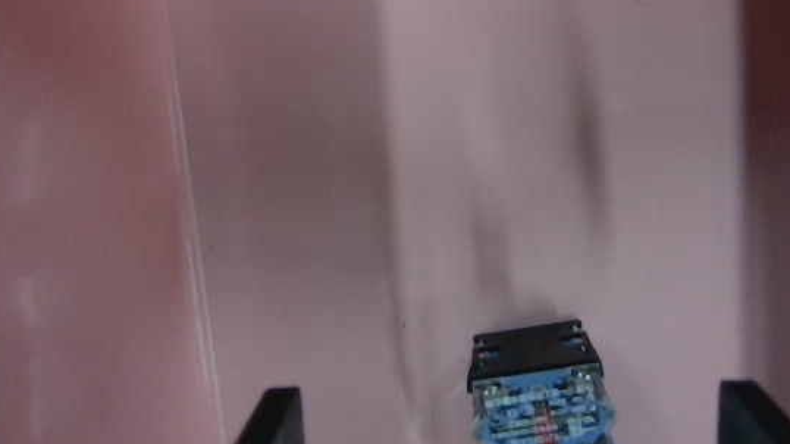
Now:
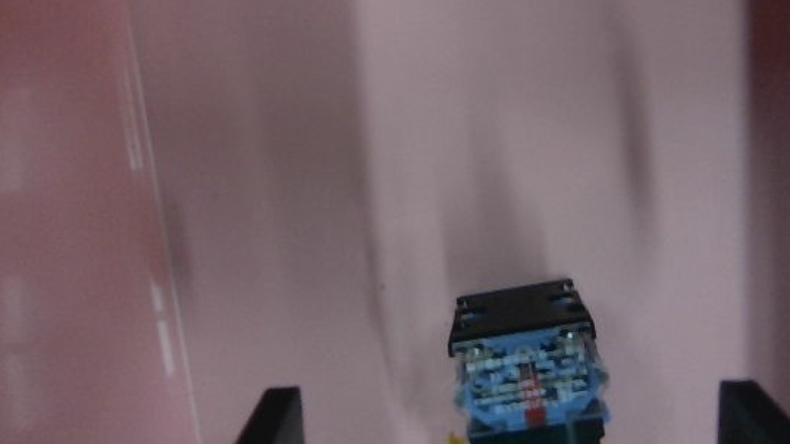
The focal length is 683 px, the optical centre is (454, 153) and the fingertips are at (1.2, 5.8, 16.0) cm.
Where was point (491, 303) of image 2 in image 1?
[506, 342]
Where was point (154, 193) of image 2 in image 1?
[190, 213]
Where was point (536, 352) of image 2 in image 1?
[549, 390]
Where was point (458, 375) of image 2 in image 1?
[477, 410]
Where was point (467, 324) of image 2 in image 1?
[485, 362]
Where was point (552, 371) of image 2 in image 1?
[564, 408]
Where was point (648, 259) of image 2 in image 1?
[651, 301]
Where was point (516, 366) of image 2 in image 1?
[530, 403]
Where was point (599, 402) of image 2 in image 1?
[607, 437]
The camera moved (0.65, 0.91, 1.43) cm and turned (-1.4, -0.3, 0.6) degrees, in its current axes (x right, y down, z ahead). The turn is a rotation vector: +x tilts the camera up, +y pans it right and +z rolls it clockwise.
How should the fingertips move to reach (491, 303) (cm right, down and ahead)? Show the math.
Match in image 1: (506, 342)
Lens distortion: small
Corrected for the turn = (506, 342) rotated by (1.4, 0.3, -0.6) degrees = (511, 324)
Disparity in y = 324 - 303 = 21 px
Pixels from centre = 324 - 153 = 171 px
Depth = (focal length * move down - pixels from centre * move ahead) / disparity = (683 * 0.91 - 171 * 1.43) / 21 = (621.53 - 244.53) / 21 = 377 / 21 = 18.0 cm
Right of the camera = (x - centre x) * depth / focal length = (491 - 454) * 18.0 / 683 = 1.0 cm
Down from the camera = (y - centre y) * depth / focal length = (303 - 153) * 18.0 / 683 = 4.0 cm
From the fingertips = (right, down, depth) - fingertips = (1.0, 4.0, 18.0) - (1.2, 5.8, 16.0) = (-0.2, -1.8, 2.0) cm
Between the fingers? no
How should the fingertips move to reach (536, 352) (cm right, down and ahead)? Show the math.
Match in image 1: (549, 390)
Lens distortion: small
Corrected for the turn = (549, 390) rotated by (1.4, 0.3, -0.6) degrees = (554, 371)
Disparity in y = 371 - 352 = 19 px
Pixels from centre = 371 - 153 = 218 px
Depth = (focal length * move down - pixels from centre * move ahead) / disparity = (683 * 0.91 - 218 * 1.43) / 19 = (621.53 - 311.74) / 19 = 309.79 / 19 = 16.3 cm
Right of the camera = (x - centre x) * depth / focal length = (536 - 454) * 16.3 / 683 = 2.0 cm
Down from the camera = (y - centre y) * depth / focal length = (352 - 153) * 16.3 / 683 = 4.7 cm
From the fingertips = (right, down, depth) - fingertips = (2.0, 4.7, 16.3) - (1.2, 5.8, 16.0) = (0.8, -1.1, 0.3) cm
Between the fingers? yes
